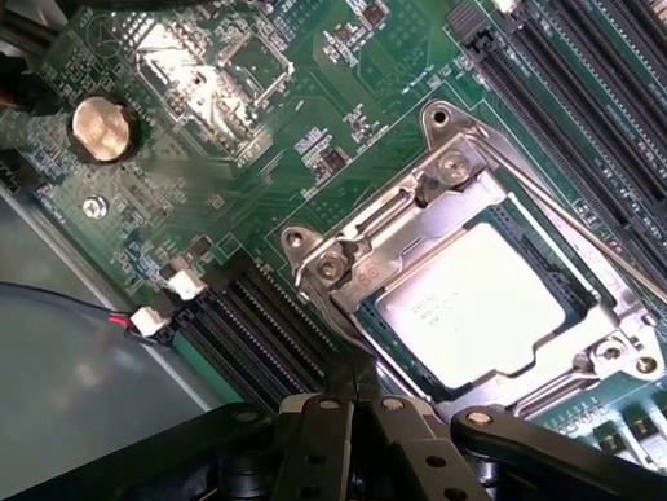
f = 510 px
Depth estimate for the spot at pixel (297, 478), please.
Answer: Approximately 8.2 cm.
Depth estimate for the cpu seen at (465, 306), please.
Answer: Approximately 15.1 cm.
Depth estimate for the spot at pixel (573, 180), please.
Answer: Approximately 14.0 cm.
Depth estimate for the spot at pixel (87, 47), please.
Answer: Approximately 15.3 cm.
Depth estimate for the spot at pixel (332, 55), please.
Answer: Approximately 14.2 cm.
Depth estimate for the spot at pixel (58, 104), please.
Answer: Approximately 15.9 cm.
